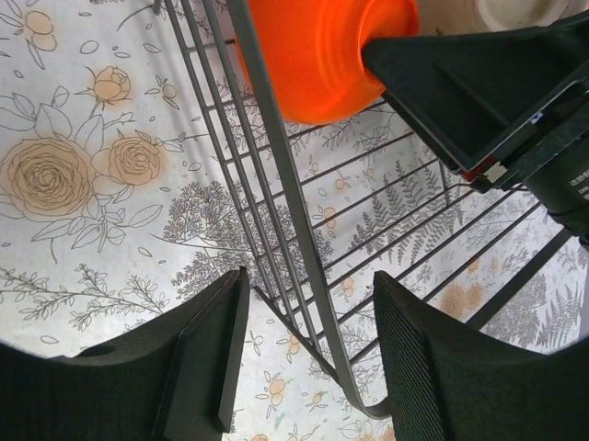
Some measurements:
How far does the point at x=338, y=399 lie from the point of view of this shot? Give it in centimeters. Roughly 32.3 centimeters.
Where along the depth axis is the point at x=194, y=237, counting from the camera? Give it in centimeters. Looks like 24.2 centimeters.
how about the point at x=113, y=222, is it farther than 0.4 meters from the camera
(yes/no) no
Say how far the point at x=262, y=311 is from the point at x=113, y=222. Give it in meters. Around 0.113 meters, point to point.
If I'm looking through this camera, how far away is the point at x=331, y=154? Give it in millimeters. I'd say 296 millimeters.
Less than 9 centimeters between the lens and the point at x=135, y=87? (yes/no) no
